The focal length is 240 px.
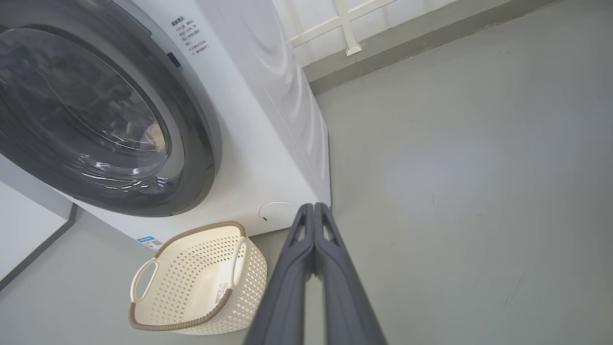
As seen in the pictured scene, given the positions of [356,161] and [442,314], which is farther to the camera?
[356,161]

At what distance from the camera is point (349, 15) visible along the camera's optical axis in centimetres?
95.9

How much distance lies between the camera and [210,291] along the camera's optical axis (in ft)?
2.003

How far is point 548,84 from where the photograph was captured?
1.931 feet

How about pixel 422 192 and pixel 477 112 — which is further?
pixel 477 112

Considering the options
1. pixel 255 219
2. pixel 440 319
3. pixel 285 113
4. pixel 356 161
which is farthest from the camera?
pixel 356 161

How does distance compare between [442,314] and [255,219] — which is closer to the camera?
[442,314]

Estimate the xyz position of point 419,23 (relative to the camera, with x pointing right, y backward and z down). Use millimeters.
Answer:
(510, -1023, -659)

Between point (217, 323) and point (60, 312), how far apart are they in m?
0.946

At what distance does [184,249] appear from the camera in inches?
24.48

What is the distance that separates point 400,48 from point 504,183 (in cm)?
73.8

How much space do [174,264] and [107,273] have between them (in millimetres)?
509

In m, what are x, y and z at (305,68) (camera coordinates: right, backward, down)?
(0.002, -1.188, -0.522)

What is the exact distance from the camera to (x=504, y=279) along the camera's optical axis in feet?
1.181

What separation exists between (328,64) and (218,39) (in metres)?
0.895

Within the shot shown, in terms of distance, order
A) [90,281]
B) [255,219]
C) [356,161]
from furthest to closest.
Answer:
[90,281] > [356,161] > [255,219]

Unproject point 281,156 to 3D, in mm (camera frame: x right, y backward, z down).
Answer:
(-45, -447, -28)

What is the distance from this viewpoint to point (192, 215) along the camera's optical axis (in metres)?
0.589

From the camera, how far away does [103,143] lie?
0.516 meters

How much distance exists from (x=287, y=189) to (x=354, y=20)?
987mm

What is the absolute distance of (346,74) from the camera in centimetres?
104.6

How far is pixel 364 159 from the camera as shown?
2.285ft

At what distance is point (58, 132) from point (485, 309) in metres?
0.844
